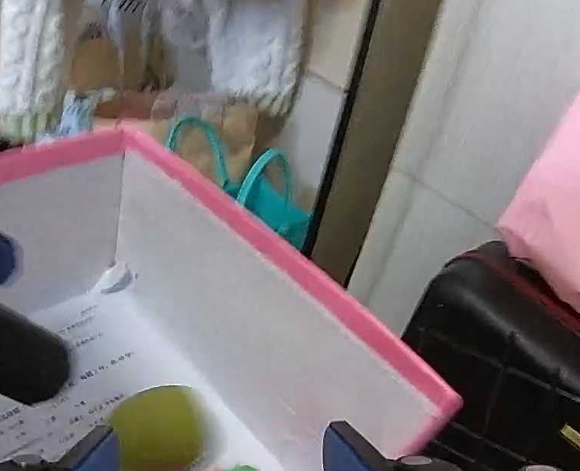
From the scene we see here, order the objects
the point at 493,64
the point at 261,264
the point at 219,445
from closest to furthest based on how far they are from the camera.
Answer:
the point at 261,264 < the point at 219,445 < the point at 493,64

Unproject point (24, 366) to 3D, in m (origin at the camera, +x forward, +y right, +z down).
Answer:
(0.105, -0.054, 0.026)

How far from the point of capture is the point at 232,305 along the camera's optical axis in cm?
25.5

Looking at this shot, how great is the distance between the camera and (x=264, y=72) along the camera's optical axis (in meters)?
1.10

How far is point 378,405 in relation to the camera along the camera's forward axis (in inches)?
8.02

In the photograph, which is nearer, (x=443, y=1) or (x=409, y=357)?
(x=409, y=357)

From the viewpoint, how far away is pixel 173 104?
43.11 inches

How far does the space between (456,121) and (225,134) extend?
445 mm

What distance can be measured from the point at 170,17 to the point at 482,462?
1.16m

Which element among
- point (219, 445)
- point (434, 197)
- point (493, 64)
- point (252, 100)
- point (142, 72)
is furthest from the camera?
point (142, 72)

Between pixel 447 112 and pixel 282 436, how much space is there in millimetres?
712

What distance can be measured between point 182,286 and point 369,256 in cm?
78.8

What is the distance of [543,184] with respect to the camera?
661mm

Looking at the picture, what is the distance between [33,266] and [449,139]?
2.368 ft

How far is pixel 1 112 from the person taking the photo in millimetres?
871

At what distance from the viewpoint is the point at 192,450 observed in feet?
0.77

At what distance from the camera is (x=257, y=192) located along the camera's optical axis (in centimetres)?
110.3

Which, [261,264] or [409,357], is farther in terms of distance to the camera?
[261,264]

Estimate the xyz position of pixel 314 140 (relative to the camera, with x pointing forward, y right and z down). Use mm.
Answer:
(1187, 53, -200)

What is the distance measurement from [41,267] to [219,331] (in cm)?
10.4

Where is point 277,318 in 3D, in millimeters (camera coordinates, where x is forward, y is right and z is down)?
(235, -5, 35)

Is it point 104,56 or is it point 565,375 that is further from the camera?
point 104,56

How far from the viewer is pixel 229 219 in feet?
0.80
